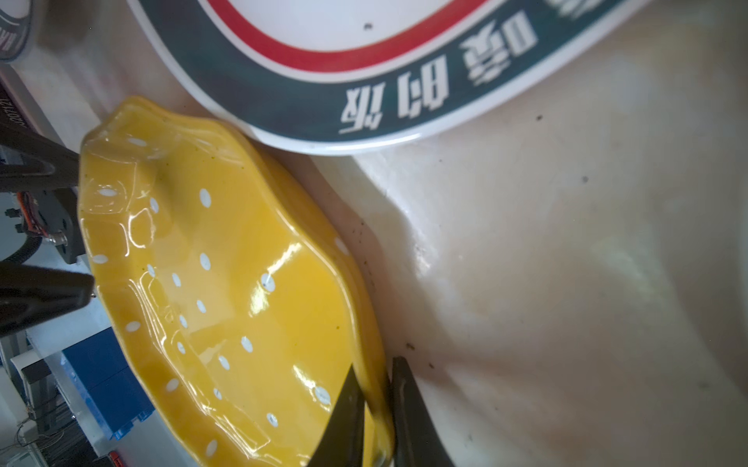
**Distance and direction, both horizontal and vertical, from the gripper's aim to the yellow scalloped plate at (230,284)?
(A) left 6.8 centimetres, then up 0.9 centimetres
(B) right 6.8 centimetres, then up 0.9 centimetres**
A

**Distance and direction, both horizontal and vertical, from the gripper's aim to the lettered plate at (331,76)?
(A) left 1.2 centimetres, then down 8.9 centimetres
(B) left 1.2 centimetres, then up 8.9 centimetres**
B

**Along the gripper's forward direction, how far do the fingertips have left to the yellow scalloped plate at (230,284)?
(A) 1.8 centimetres
(B) 3.6 centimetres**
B

**Would the lettered plate at (331,76) remain out ahead of the end effector after it moves 0.86 centimetres forward?
(A) Yes
(B) No**
A

